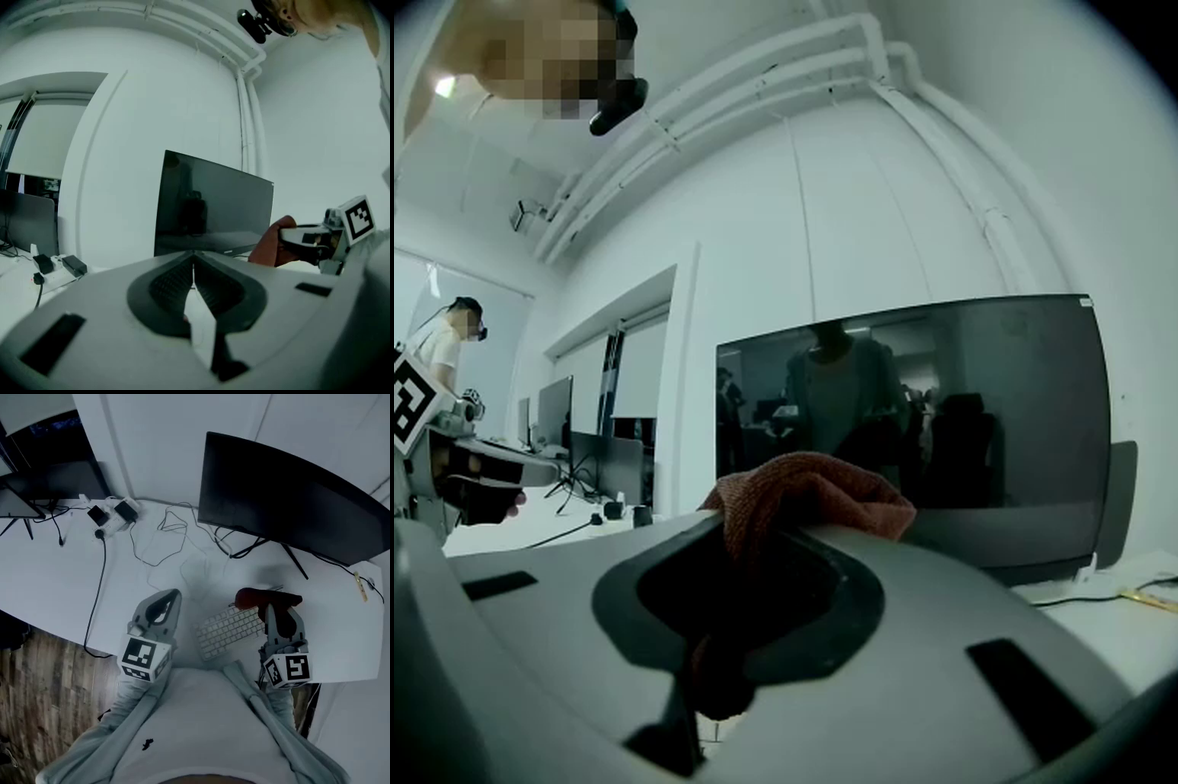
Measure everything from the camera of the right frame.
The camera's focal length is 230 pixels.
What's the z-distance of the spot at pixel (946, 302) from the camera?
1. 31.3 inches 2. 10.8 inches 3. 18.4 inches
2
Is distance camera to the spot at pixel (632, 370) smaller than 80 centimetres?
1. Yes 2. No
2
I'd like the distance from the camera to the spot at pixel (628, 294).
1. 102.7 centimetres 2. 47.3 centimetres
1
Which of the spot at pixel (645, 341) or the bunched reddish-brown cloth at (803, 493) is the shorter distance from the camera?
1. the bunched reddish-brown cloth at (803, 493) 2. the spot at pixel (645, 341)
1
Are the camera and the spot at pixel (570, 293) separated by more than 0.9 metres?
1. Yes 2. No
1
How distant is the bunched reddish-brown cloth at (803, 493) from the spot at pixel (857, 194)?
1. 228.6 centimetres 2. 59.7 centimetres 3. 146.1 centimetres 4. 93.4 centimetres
4
